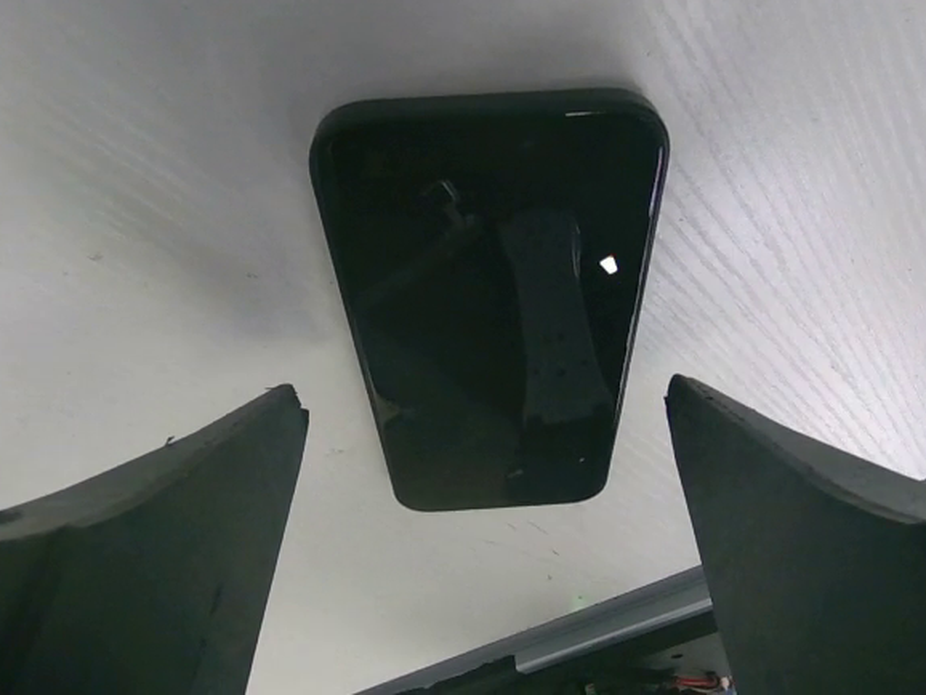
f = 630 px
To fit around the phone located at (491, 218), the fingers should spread 7 centimeters.
